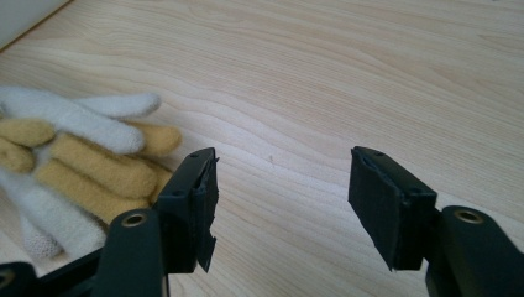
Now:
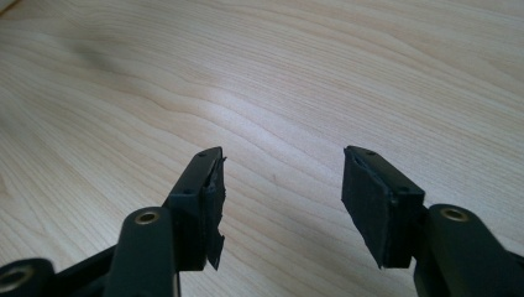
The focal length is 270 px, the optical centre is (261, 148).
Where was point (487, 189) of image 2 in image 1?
[434, 161]
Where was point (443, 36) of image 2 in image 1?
[400, 51]
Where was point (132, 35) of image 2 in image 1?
[146, 51]
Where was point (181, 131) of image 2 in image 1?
[192, 126]
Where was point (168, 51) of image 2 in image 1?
[178, 63]
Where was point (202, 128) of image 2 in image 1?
[209, 123]
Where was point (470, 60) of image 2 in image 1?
[420, 68]
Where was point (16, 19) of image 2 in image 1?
[40, 38]
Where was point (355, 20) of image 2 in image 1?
[332, 39]
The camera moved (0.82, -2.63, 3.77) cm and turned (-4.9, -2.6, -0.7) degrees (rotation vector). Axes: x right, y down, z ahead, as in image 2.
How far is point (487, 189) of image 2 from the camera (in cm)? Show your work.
Match in image 1: (434, 161)
Lens distortion: small
Corrected for the turn = (434, 161) rotated by (4.9, 2.6, 0.7) degrees = (452, 140)
Shift in y = 140 − 189 = -49 px
Pixels from centre = 140 − 148 = -8 px
Depth = (focal length × move down − pixels from centre × move ahead) ÷ shift = (270 × (-2.63) − (-8) × 3.77) ÷ (-49) = (-710.1 − (-30.16)) ÷ (-49) = -679.94 ÷ (-49) = 13.9 cm
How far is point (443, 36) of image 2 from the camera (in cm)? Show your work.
Match in image 1: (400, 51)
Lens distortion: small
Corrected for the turn = (400, 51) rotated by (4.9, 2.6, 0.7) degrees = (423, 23)
Shift in x = 423 − 443 = -20 px
Pixels from centre = 423 − 261 = 162 px
Depth = (focal length × move right − pixels from centre × move ahead) ÷ shift = (270 × 0.82 − 162 × 3.77) ÷ (-20) = (221.4 − 610.74) ÷ (-20) = -389.34 ÷ (-20) = 19.5 cm
